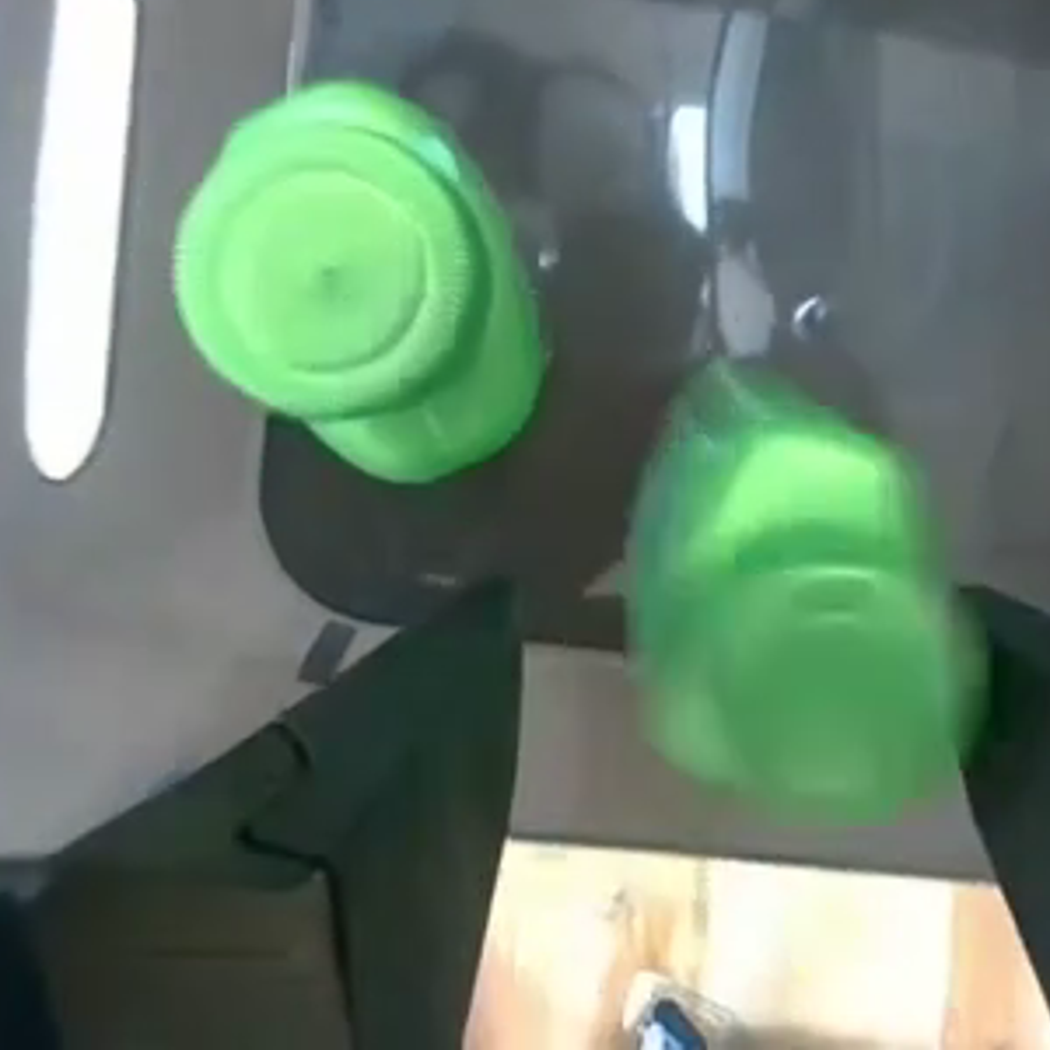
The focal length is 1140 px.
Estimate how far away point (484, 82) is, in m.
0.18
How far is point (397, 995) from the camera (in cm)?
6.9
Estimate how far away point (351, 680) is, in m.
0.08
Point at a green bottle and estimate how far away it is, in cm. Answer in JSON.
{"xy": [806, 649], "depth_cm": 9.0}
